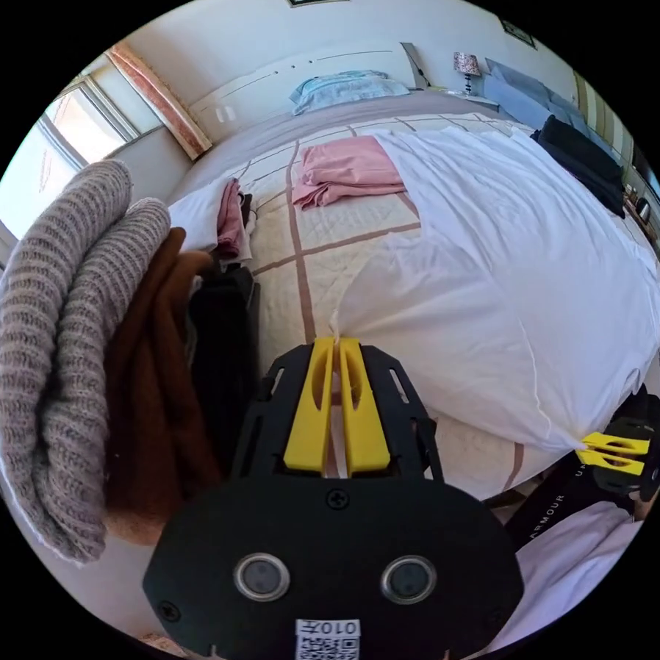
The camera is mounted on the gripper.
If I'm looking through this camera, how far away is the point at (429, 264)? (in mm) A rough figure will do. Write numbers in words.
two hundred twenty-three millimetres
how much deeper in the frame is the point at (417, 336) than the point at (171, 494)
(in mm) A rough figure will do. Write numbers in words.
one hundred thirty-three millimetres
So how far away from us is the point at (473, 183) in this picture? (in mm) A rough figure will do. Write numbers in words.
two hundred sixty-four millimetres
The point at (456, 267) from the point at (171, 494), distance? (in mm) A rough figure will do. Write numbers in words.
three hundred thirteen millimetres
depth of the point at (456, 267)
(in mm) A rough figure will do. Write numbers in words.
two hundred five millimetres
